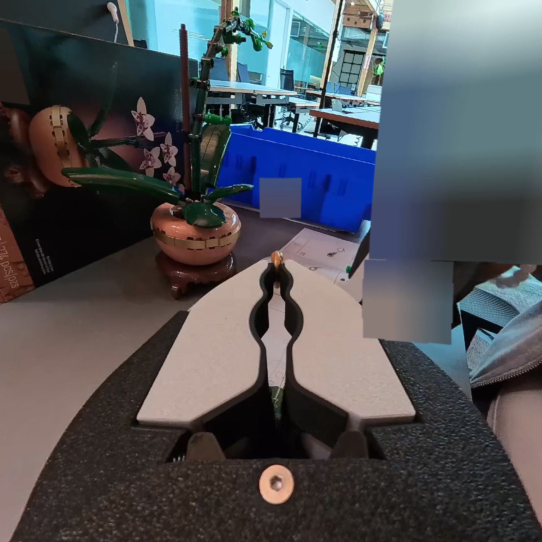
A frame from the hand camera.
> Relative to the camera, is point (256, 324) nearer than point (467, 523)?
Nope.
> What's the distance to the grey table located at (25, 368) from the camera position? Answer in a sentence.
The range from the camera to the grey table located at (25, 368) is 7.8 inches.
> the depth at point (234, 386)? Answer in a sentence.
In this image, the depth of point (234, 386) is roughly 2.7 inches.
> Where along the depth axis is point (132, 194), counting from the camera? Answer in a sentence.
From the viewpoint of this photo, point (132, 194) is 12.8 inches away.
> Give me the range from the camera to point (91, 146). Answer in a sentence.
Point (91, 146) is at a depth of 10.6 inches.
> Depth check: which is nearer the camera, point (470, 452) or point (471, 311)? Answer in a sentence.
Of the two, point (470, 452) and point (471, 311), the one nearest the camera is point (470, 452).
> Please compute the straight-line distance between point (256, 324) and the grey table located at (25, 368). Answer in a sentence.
As the crow flies, point (256, 324) to the grey table located at (25, 368) is 7.8 inches.
